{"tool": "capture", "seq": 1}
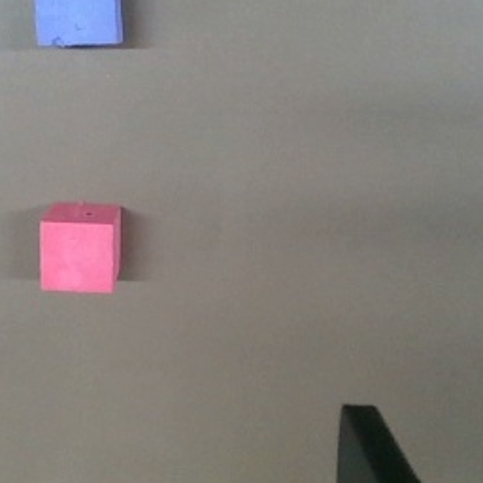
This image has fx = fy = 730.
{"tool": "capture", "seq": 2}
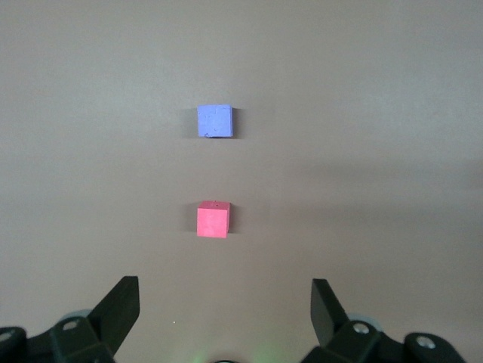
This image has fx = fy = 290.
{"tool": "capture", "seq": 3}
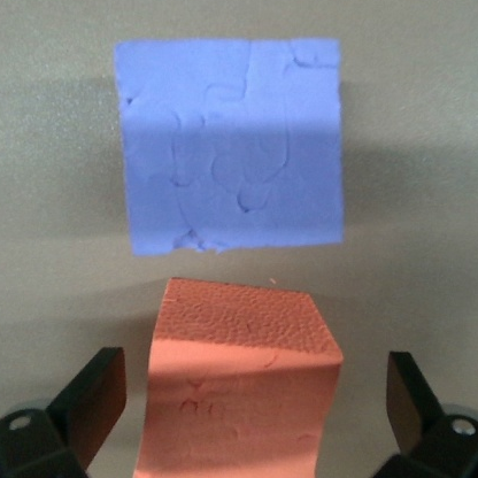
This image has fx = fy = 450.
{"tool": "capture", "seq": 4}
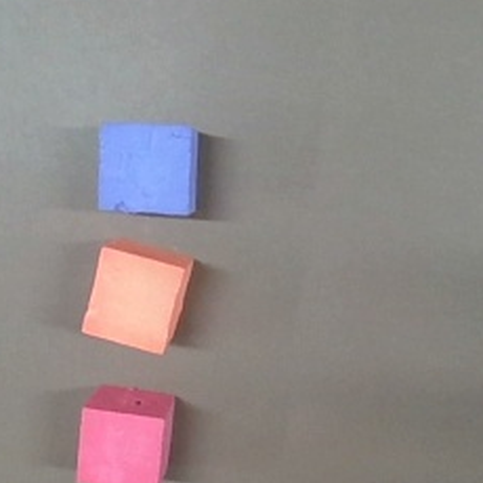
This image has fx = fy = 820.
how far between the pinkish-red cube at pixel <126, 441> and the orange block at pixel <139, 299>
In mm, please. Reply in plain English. approx 103 mm
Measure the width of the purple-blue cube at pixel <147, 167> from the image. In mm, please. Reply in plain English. The purple-blue cube at pixel <147, 167>: about 68 mm.
